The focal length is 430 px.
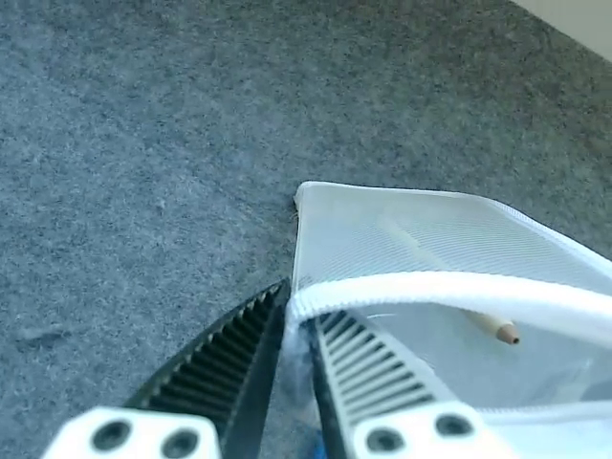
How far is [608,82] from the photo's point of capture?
386 millimetres

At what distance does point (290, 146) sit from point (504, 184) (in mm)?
171

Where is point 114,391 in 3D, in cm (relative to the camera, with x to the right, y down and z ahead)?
(-11.7, 10.0, 26.4)

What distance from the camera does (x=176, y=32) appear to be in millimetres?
351

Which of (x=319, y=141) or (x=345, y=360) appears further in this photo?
(x=319, y=141)

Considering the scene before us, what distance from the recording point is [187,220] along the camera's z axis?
0.30 meters

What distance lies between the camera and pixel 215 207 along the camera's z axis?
12.13 inches

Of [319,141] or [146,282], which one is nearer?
[146,282]

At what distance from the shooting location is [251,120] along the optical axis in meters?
0.33

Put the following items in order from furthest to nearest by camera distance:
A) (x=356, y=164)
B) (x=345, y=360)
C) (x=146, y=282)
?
(x=356, y=164), (x=146, y=282), (x=345, y=360)

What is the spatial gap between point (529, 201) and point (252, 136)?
0.22 meters

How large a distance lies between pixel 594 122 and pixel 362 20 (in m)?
0.22

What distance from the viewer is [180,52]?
0.35 meters

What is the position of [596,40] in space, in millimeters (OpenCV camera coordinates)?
(256, -165, 379)

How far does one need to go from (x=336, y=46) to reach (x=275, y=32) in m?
0.05

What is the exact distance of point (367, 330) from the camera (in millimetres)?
107

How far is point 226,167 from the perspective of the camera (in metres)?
0.32

